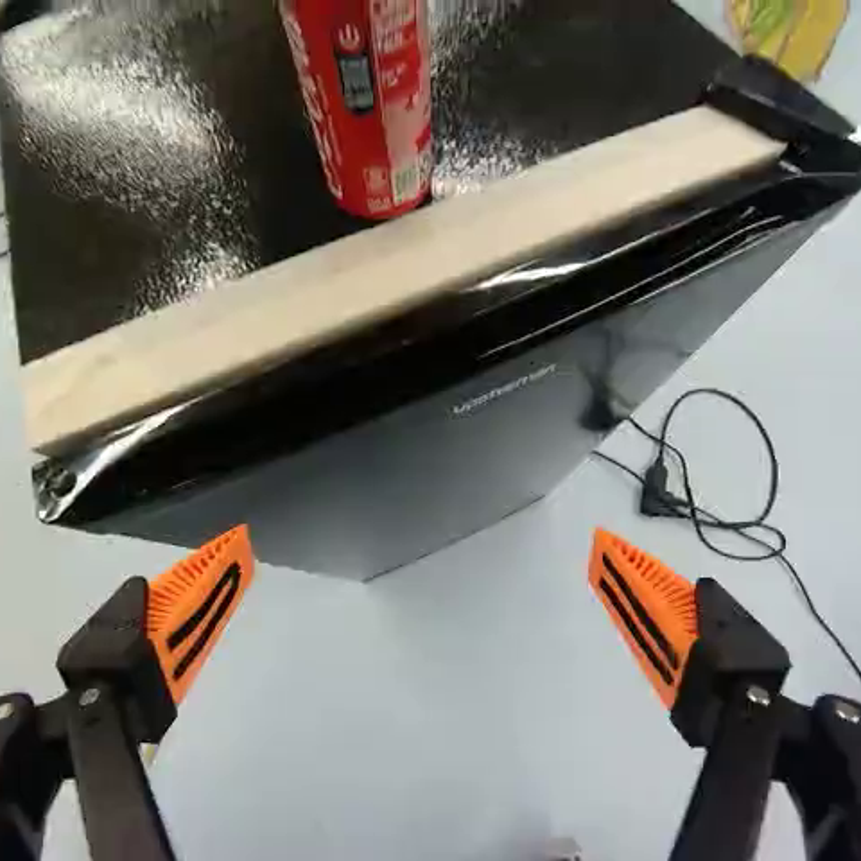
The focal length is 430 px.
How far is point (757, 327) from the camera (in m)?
1.12
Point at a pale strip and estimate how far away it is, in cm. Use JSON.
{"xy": [300, 304], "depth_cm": 22.4}
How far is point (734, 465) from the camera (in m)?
1.00
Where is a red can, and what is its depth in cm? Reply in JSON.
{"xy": [359, 52], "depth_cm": 15.8}
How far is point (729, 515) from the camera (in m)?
0.97
